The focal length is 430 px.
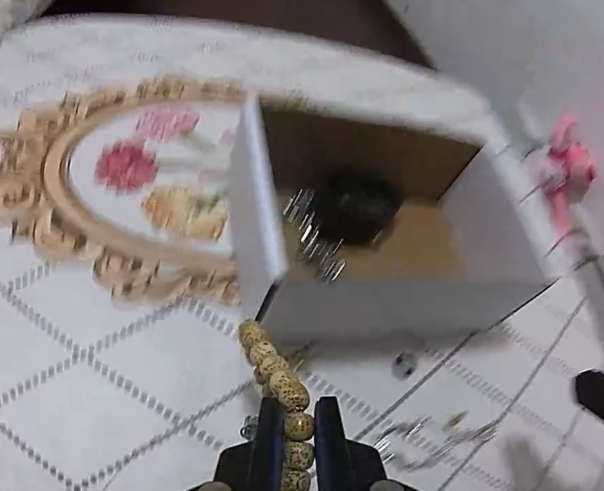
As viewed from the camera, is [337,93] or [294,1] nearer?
[337,93]

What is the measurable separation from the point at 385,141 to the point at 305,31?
4.404 feet

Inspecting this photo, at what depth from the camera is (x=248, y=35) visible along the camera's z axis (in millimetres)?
412

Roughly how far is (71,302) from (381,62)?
0.417m

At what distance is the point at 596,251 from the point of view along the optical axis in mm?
785

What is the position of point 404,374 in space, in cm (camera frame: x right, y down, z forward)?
(6.2, 7.7, 24.3)

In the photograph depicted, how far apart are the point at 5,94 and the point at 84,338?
0.234 meters

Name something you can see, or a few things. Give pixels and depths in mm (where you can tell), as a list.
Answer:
- tan wooden bead bracelet (285, 382)
- silver chain bracelet (424, 441)
- floral medallion (125, 188): 257 mm

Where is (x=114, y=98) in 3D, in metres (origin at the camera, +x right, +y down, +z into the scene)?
(-0.147, -0.120, 0.301)

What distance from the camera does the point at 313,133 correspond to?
261 mm

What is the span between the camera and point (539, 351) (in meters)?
0.291

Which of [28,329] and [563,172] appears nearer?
[28,329]

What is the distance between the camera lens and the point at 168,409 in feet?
0.626

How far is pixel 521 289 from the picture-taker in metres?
0.225

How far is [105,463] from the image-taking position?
0.542ft

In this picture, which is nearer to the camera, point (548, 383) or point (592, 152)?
point (548, 383)

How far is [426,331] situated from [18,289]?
24.6cm

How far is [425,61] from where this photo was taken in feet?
4.700
